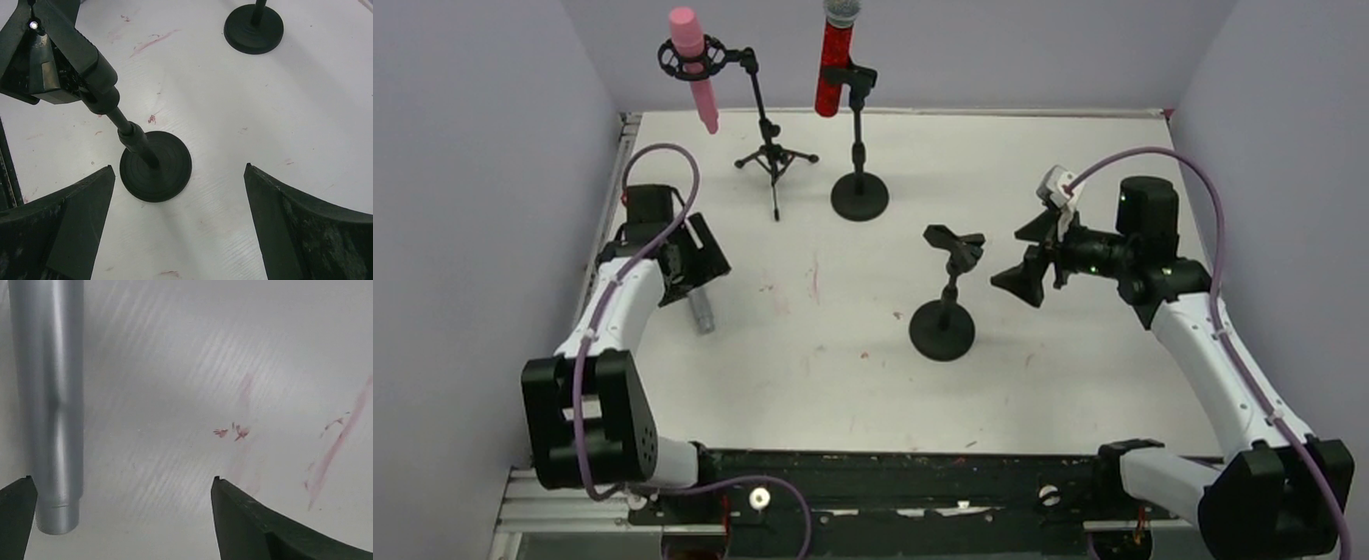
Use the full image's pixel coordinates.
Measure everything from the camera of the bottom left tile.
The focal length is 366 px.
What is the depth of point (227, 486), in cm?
13.3
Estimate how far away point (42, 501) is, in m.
0.20
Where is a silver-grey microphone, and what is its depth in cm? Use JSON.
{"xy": [47, 371], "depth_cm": 17.1}
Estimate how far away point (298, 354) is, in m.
0.23
